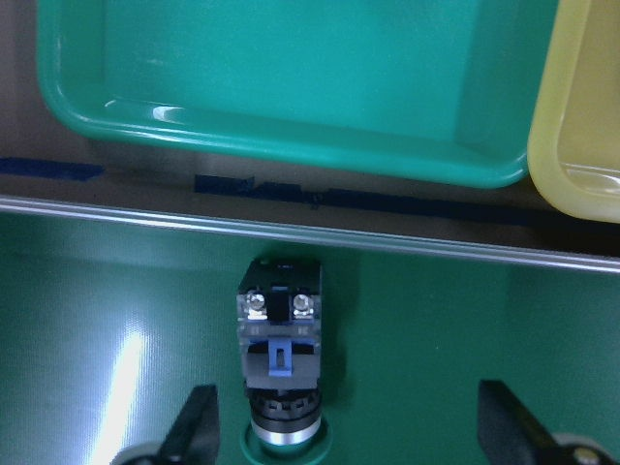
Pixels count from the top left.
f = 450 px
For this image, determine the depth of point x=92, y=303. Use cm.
19.6 cm or so.

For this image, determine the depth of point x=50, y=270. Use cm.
19.2 cm or so.

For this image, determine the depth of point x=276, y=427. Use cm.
17.3 cm or so.

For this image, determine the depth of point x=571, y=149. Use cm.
24.0 cm or so.

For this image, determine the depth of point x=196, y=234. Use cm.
18.7 cm or so.

